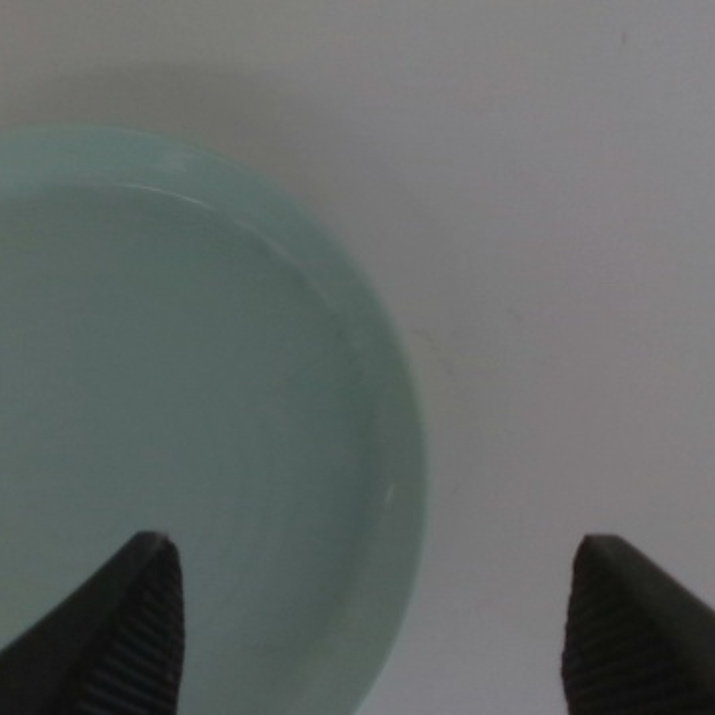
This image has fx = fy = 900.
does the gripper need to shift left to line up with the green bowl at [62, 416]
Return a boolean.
True
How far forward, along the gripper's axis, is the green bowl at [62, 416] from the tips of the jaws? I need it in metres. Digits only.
0.126
